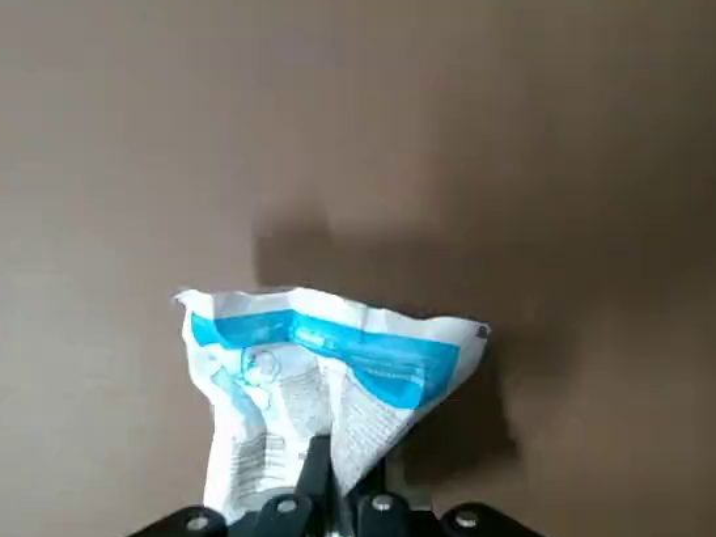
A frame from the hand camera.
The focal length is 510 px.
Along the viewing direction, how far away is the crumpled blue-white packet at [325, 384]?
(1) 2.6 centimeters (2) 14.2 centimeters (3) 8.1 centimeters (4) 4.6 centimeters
(2)

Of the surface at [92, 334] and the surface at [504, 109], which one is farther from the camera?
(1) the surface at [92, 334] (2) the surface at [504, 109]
(1)

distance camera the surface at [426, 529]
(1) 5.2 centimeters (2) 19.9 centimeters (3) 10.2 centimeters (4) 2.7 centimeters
(3)

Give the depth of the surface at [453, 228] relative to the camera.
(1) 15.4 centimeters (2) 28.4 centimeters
(1)

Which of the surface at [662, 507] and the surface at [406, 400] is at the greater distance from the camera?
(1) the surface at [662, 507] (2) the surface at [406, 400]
(1)

